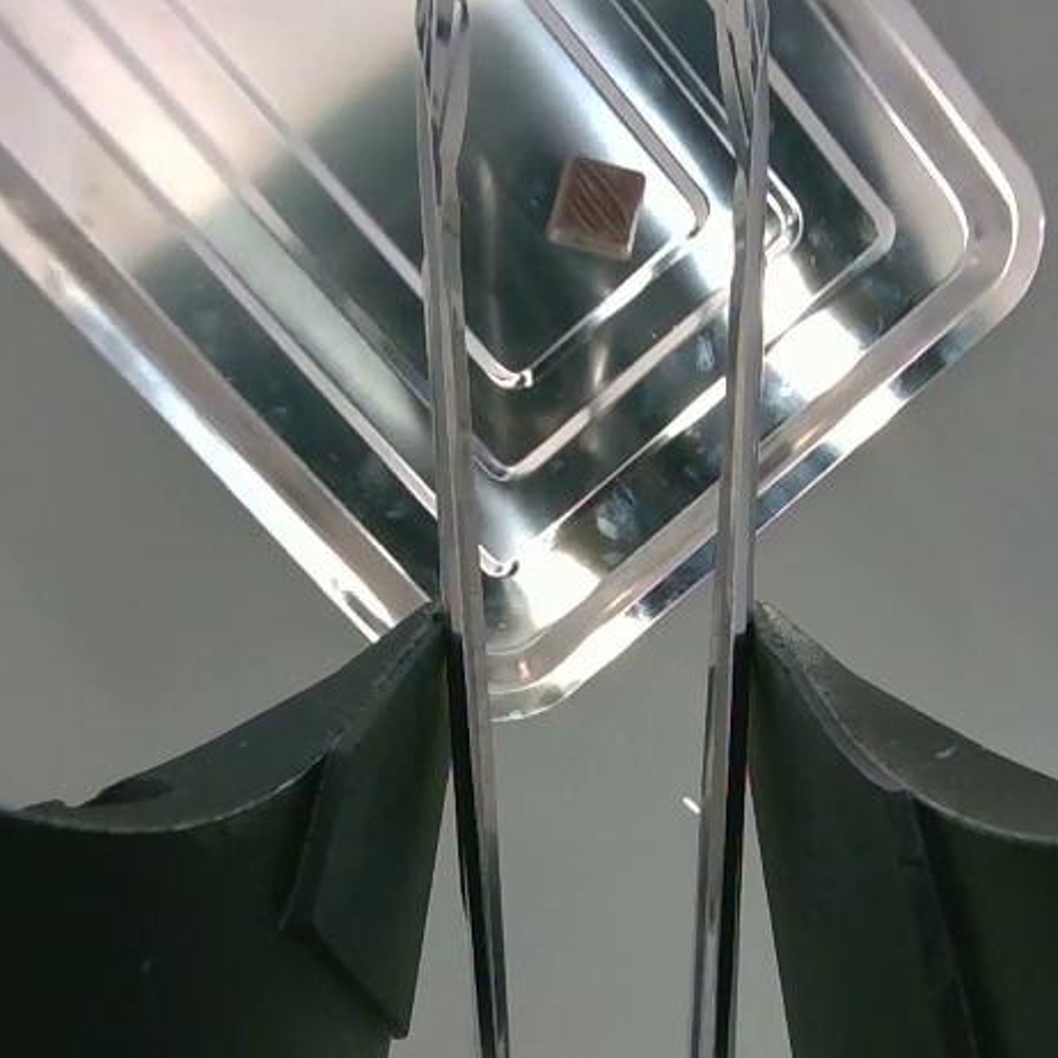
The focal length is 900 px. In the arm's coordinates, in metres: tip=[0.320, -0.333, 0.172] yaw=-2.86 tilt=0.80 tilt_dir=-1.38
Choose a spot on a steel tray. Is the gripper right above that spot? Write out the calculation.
Steel tray: at (179, 136)
Spot straight below the gripper: (560, 534)
Gap right in the image ≈ -0.116 m
Gap up in the image ≈ 0.125 m
Image right, in the arm's axes = (cos(yaw), sin(yaw)) = (cos(-2.86), sin(-2.86)) = (-0.961, -0.278)
Image up, in the arm's axes = (-sin(yaw), cos(yaw)) = (0.278, -0.961)
Move = gap right × image right + gap up × image up = -0.116 × (-0.961, -0.278) + 0.125 × (0.278, -0.961) = (0.146, -0.088) m
New position = tip + move = (0.320, -0.333) + (0.146, -0.088) = (0.466, -0.421) m
Distance to move = √(0.146² + (-0.088)²) = 0.170 m
Lined up (within 0.02 m)? 0.170 ≥ 0.02, so no
